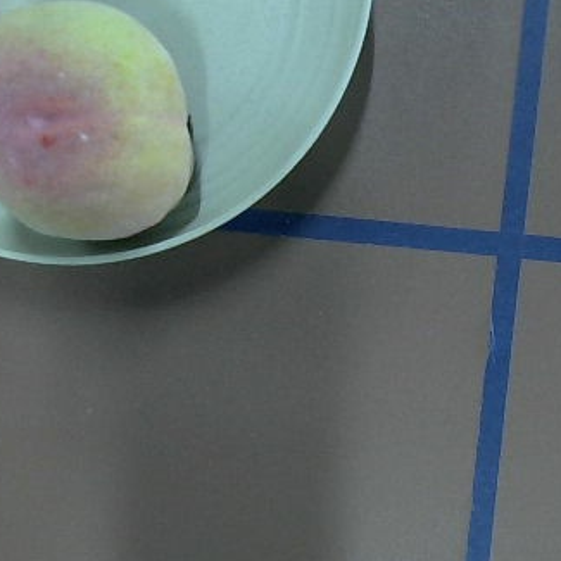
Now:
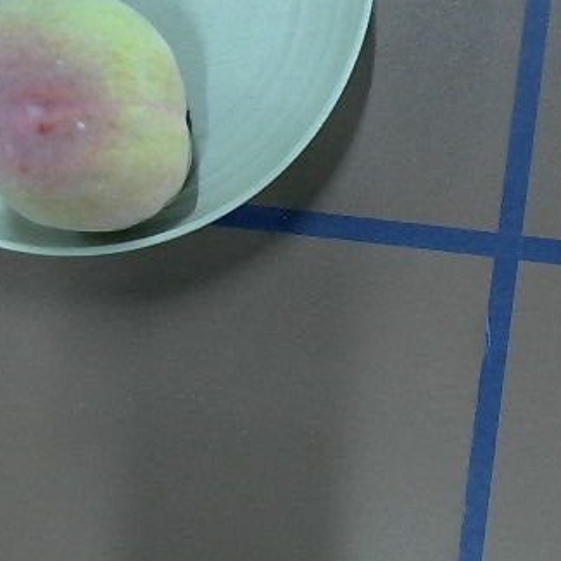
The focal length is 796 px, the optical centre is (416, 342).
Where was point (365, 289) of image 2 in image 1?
[368, 290]
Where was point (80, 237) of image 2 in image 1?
[84, 246]
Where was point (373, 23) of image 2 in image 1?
[372, 24]
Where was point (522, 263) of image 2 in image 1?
[524, 261]
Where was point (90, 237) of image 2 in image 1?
[95, 246]
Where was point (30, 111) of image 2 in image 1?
[32, 123]
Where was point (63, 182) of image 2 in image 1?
[67, 193]
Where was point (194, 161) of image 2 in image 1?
[196, 168]
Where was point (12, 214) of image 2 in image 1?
[17, 225]
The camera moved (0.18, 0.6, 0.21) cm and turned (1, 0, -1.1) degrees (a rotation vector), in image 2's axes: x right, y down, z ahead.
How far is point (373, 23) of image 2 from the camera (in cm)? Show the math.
Match in image 1: (372, 24)
Lens distortion: small
Without the rotation = (372, 24) rotated by (-1, 0, 1.1) degrees = (378, 39)
Disparity in y = 39 - 23 = 16 px
Pixels from centre = 39 - 342 = -303 px
Depth = (focal length * move down - pixels from centre * move ahead) / disparity = (796 * 0.6 - (-303) * 0.21) / 16 = (477.6 - (-63.63)) / 16 = 541.23 / 16 = 33.8 cm
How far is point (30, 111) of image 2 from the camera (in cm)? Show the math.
Match in image 1: (32, 123)
Lens distortion: small
Without the rotation = (32, 123) rotated by (-1, 0, 1.1) degrees = (38, 131)
Disparity in y = 131 - 111 = 20 px
Pixels from centre = 131 - 342 = -211 px
Depth = (focal length * move down - pixels from centre * move ahead) / disparity = (796 * 0.6 - (-211) * 0.21) / 20 = (477.6 - (-44.31)) / 20 = 521.91 / 20 = 26.1 cm
